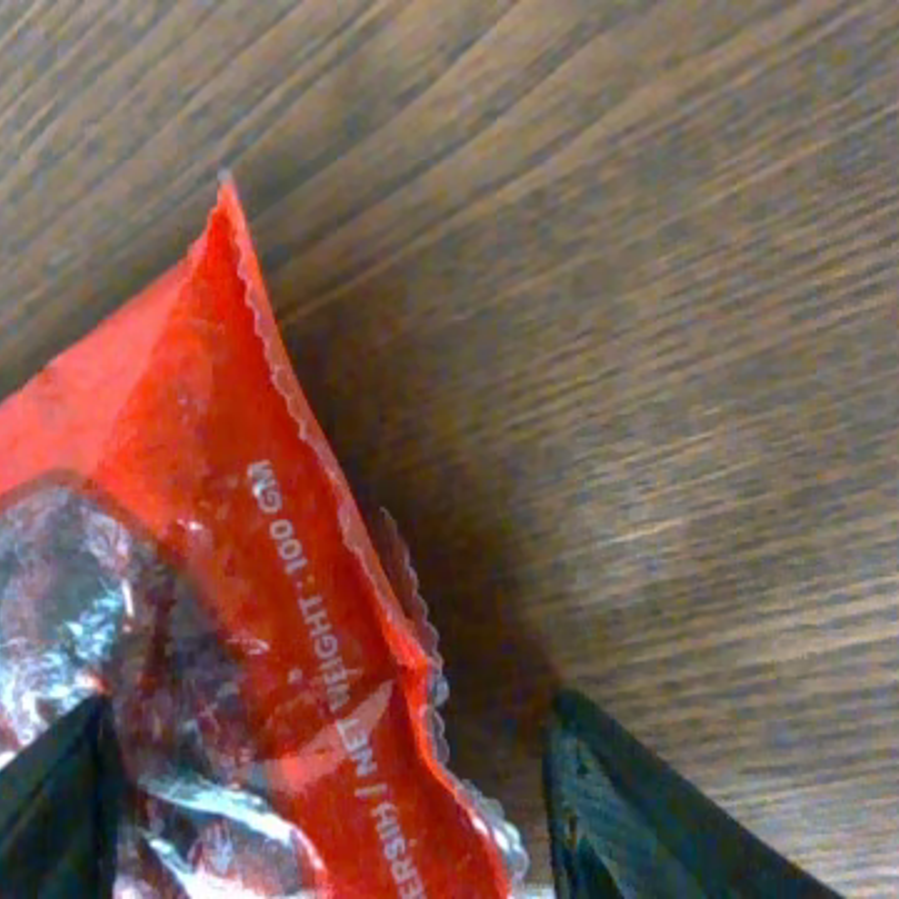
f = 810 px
Centering the tool tip on the red snack bag at (118,550) calls for a sideways translation of 2.1 cm left.
Looking through the wrist camera, the vertical separation between the gripper's forward line and the red snack bag at (118,550) is 2.8 cm up.
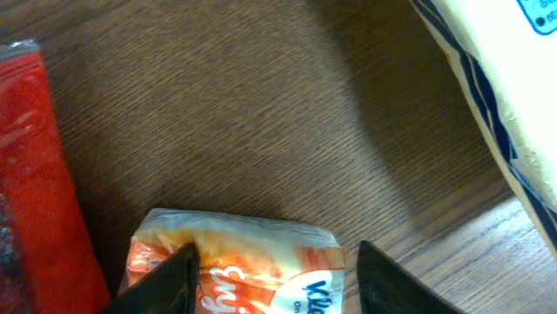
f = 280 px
Centering the tool tip on the red snack bag at (53,283) calls for a sideways translation of 7.9 cm left.
Looking through the wrist camera, the vertical separation between the gripper's forward line and the red snack bag at (53,283) is 1.2 cm down.
